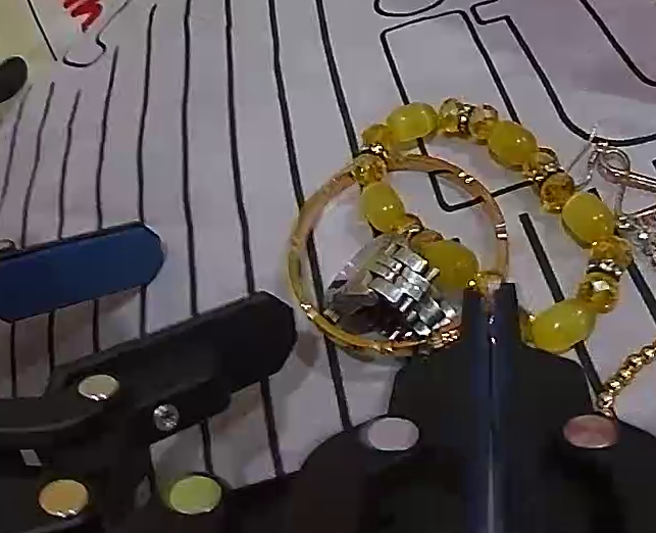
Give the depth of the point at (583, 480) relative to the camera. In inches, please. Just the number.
2.9

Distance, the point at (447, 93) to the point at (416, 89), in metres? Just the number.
0.010

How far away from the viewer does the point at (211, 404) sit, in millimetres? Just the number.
121

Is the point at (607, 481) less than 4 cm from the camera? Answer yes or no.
No

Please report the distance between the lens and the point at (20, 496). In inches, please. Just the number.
3.1

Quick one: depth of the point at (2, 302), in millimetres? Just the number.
161

